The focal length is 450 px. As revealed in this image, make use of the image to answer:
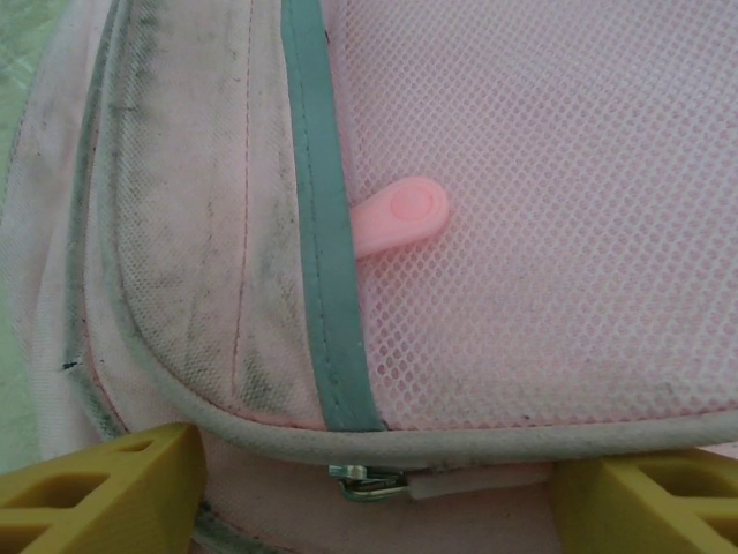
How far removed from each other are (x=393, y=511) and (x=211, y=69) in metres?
0.104

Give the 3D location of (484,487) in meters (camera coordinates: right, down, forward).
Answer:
(0.022, 0.039, 0.084)

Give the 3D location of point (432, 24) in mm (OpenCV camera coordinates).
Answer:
(15, -54, 97)

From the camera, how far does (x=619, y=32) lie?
91mm

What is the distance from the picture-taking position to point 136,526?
0.068m

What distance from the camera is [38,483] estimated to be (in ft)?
0.225

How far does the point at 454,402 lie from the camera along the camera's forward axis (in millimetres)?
74

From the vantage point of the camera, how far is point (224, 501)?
9.4 centimetres

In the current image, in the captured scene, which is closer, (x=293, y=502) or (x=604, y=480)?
(x=604, y=480)

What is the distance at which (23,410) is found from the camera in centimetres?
21.5

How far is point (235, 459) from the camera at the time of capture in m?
0.094

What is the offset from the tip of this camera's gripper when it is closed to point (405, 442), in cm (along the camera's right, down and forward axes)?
(0.4, -0.9, -2.2)

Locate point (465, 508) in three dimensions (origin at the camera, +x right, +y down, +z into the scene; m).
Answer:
(0.020, 0.045, 0.088)

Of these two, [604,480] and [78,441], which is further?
[78,441]

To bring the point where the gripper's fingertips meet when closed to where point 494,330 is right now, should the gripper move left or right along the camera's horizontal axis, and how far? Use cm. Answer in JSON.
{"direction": "right", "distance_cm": 2.0}

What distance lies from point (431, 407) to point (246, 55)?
0.085 m

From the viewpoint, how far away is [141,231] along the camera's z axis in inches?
3.64

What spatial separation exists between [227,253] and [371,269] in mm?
30

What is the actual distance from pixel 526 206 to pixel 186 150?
0.236 feet

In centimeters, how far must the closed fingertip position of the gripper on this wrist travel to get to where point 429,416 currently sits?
2.4

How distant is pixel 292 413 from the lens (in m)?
0.076

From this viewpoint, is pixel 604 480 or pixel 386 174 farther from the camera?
pixel 386 174
